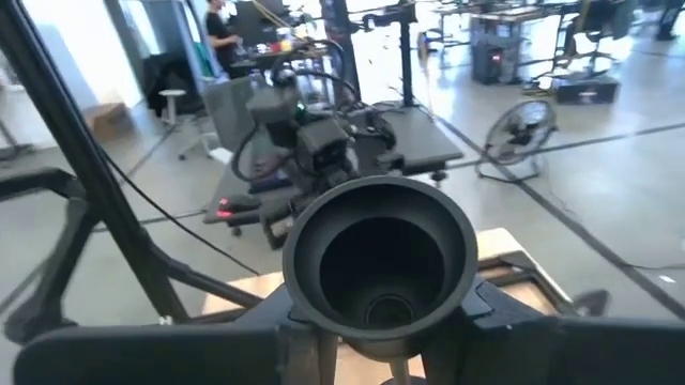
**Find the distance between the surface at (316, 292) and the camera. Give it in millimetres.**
Maybe 73 millimetres.

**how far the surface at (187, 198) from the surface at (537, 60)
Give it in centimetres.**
Estimated: 438.9 centimetres.

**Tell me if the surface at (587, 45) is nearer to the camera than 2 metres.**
no

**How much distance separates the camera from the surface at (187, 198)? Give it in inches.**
Around 121.9 inches.

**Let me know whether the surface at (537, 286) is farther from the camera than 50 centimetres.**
yes

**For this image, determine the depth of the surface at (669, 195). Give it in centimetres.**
Somewhere near 220.5 centimetres.

